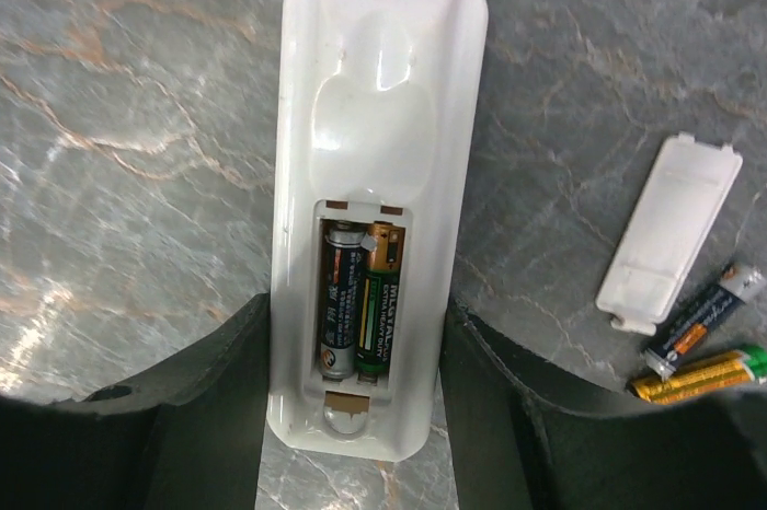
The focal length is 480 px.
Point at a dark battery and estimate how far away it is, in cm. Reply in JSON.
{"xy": [741, 285], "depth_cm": 14.2}
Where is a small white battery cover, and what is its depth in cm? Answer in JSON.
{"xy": [695, 170], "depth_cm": 13.7}
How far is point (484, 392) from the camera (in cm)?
9.1
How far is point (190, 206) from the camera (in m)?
0.145
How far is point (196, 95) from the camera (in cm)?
13.5
